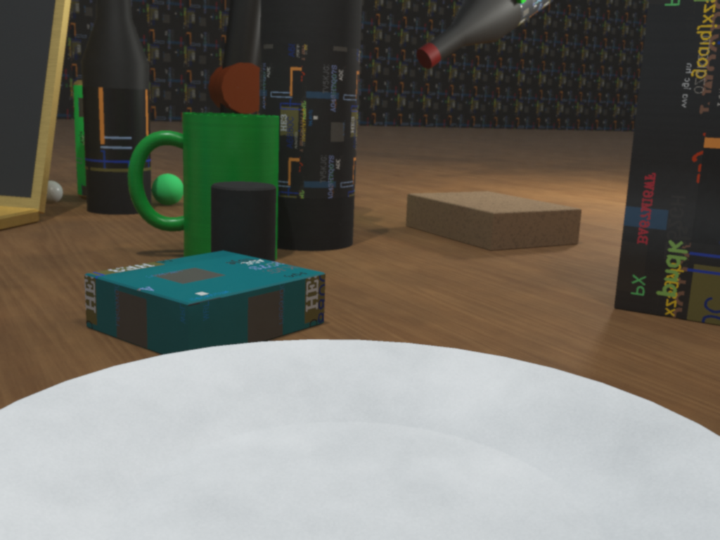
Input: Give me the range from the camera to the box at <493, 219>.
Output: 23.8 in
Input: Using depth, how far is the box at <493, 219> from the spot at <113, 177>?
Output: 13.8 in
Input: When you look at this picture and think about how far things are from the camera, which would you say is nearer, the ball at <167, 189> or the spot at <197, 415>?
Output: the spot at <197, 415>
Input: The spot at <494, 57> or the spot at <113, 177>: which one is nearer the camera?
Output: the spot at <113, 177>
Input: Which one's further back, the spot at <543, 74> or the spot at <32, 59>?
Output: the spot at <543, 74>
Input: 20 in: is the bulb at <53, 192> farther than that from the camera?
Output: yep
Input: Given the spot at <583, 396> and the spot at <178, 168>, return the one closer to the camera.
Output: the spot at <583, 396>
